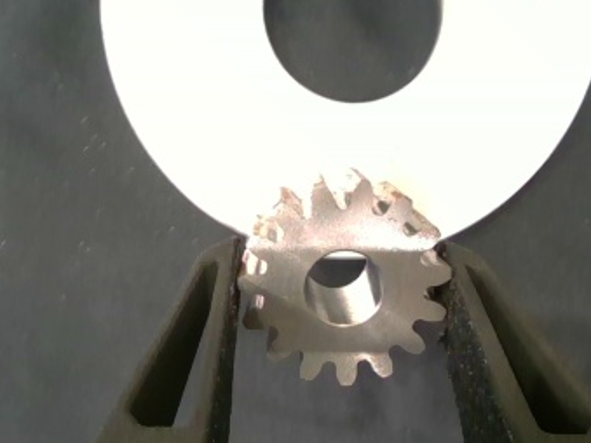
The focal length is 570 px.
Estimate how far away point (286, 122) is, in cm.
15.9
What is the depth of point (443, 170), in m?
0.16
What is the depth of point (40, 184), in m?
0.17
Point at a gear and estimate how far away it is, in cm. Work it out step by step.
Pixel: (342, 321)
Edges: (296, 351), (400, 194)
Size in the image = √((400 − 296)² + (351 − 194)²) = 188 px
Actual size ≈ 3.7 cm
Distance = focal length × actual size / size in the image = 570 × 3.7 / 188 = 11.2 cm
